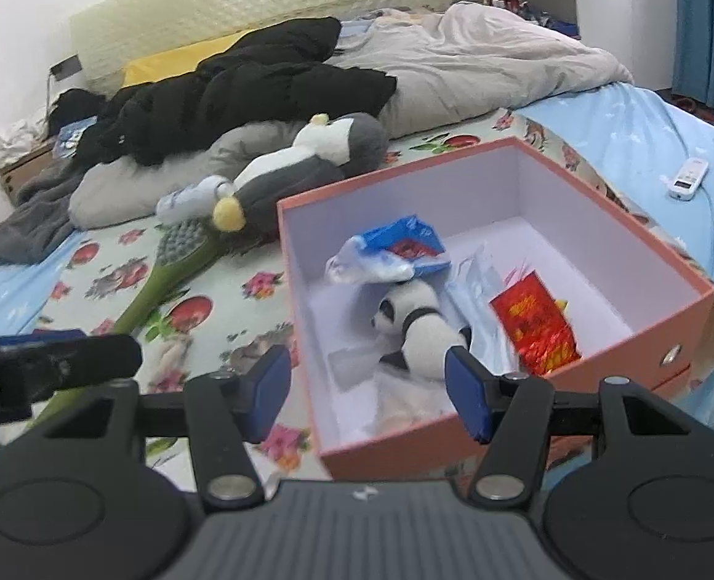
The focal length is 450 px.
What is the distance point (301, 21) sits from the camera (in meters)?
1.044

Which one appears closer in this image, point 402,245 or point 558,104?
point 402,245

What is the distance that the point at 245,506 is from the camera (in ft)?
0.184

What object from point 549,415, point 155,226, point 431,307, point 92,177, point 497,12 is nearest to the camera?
point 549,415

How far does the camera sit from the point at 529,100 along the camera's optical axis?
874 millimetres

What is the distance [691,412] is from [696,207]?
1.117 feet

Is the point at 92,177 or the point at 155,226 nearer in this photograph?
the point at 155,226

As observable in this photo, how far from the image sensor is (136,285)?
0.673 meters

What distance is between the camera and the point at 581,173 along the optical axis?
0.535 m

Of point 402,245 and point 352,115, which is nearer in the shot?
point 402,245

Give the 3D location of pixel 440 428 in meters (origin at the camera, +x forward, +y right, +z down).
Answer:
(0.259, 0.049, 0.083)

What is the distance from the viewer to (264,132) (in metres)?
0.813

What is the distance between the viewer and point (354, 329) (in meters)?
0.506

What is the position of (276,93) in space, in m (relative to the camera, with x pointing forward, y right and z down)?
(0.785, -0.152, -0.361)

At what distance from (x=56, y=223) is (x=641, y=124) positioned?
4.193 ft

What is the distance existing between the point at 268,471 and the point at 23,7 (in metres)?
2.464

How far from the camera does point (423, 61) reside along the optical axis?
980 mm

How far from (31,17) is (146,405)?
253.9 centimetres

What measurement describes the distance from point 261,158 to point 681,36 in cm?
241.9

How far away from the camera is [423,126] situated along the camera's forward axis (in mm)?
858

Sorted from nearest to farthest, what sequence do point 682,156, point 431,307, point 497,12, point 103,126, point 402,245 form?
point 431,307
point 402,245
point 682,156
point 103,126
point 497,12

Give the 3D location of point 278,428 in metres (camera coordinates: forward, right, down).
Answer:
(0.426, -0.076, 0.135)

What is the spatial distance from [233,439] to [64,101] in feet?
7.361
